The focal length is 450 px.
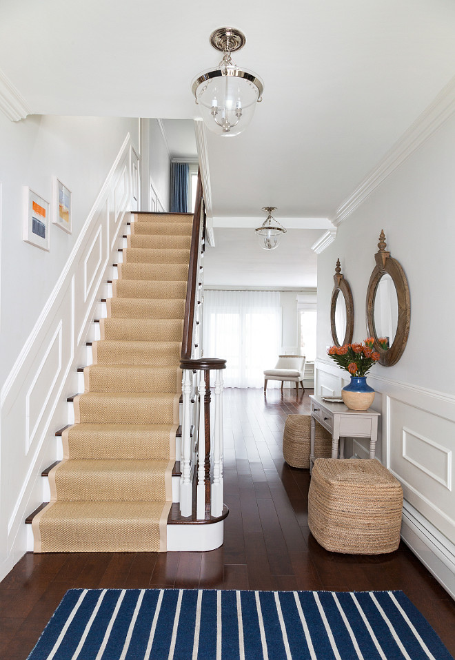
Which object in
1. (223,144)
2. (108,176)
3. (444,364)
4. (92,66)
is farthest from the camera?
(108,176)

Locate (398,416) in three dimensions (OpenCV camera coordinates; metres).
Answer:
(1.11, 0.56, 2.95)

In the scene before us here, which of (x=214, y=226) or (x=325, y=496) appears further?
(x=214, y=226)

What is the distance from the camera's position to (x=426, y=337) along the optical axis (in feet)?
8.34

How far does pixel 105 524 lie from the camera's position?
2486 mm

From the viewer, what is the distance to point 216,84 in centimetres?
159

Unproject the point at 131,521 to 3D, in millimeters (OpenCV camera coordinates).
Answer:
(-529, 1053, 2496)

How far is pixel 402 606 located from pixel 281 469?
7.02 feet

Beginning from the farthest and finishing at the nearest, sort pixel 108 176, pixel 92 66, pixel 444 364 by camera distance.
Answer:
pixel 108 176 → pixel 444 364 → pixel 92 66

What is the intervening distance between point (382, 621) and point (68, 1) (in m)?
2.67

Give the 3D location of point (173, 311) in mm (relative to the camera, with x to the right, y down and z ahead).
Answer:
(-492, -172, 4125)

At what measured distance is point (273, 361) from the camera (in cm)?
1096

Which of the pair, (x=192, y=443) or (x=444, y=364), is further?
(x=192, y=443)

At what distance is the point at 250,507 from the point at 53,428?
1.46 metres

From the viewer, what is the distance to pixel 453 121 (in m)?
2.25

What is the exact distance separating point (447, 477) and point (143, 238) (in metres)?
3.82

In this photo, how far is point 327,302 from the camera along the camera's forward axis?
204 inches

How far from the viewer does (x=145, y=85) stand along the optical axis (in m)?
2.09

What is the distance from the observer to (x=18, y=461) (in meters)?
2.44

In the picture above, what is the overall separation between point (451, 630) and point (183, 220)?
456 centimetres

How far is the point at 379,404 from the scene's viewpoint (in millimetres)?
3328

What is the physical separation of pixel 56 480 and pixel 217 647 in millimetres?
1404
